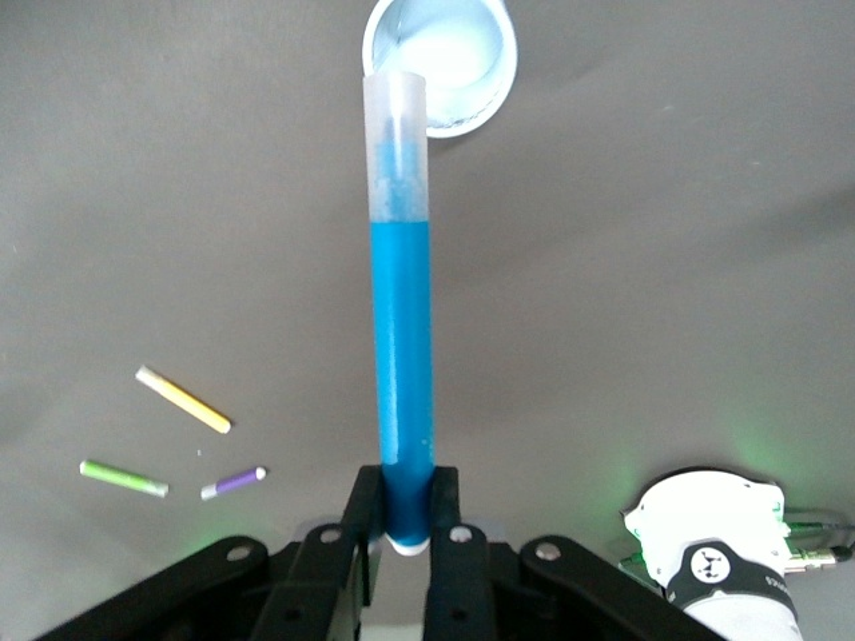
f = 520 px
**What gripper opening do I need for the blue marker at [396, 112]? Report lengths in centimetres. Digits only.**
1.5

